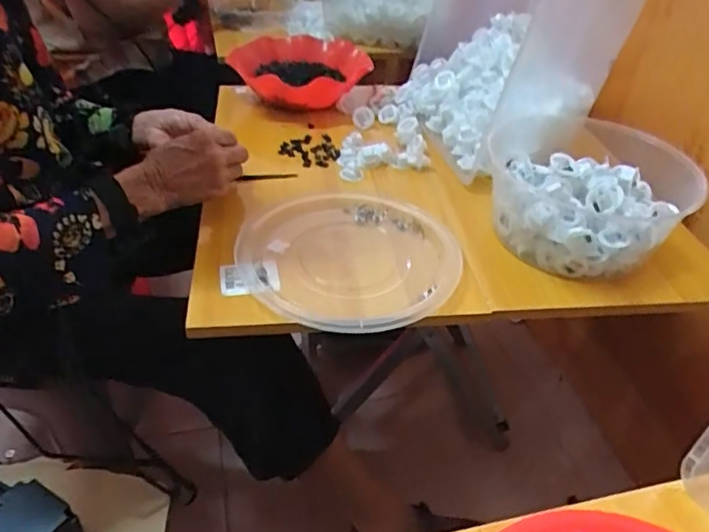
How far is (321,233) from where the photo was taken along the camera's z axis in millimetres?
671

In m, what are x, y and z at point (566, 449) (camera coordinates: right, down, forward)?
(0.428, 0.370, 1.164)

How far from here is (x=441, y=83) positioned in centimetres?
93.5

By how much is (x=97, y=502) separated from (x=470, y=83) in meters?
0.772

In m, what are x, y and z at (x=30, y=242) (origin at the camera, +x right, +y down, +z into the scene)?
(-0.285, -0.021, 0.506)

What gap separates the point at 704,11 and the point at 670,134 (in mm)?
169

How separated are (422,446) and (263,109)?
2.494 ft

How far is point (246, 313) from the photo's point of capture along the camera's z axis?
56.3 centimetres

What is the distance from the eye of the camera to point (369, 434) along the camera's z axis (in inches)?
49.27

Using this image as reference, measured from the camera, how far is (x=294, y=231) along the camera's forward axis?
0.674m

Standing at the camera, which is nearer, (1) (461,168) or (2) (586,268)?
(2) (586,268)

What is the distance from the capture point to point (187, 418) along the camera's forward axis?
39.72 inches

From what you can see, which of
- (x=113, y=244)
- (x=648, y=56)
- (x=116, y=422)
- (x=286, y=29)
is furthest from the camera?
(x=286, y=29)

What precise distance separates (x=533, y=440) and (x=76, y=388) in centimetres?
87.6

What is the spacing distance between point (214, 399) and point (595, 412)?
0.789 metres

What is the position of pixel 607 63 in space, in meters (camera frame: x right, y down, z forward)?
(0.317, -0.253, 0.722)

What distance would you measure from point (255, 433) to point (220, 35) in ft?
2.945

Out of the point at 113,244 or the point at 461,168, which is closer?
the point at 113,244

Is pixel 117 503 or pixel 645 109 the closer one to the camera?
pixel 117 503

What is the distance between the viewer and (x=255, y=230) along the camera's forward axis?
657mm

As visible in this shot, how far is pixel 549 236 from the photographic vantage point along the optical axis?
0.619 metres

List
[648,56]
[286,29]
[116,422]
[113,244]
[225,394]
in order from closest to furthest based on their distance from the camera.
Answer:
1. [113,244]
2. [225,394]
3. [116,422]
4. [648,56]
5. [286,29]

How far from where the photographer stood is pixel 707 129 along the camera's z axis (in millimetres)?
791
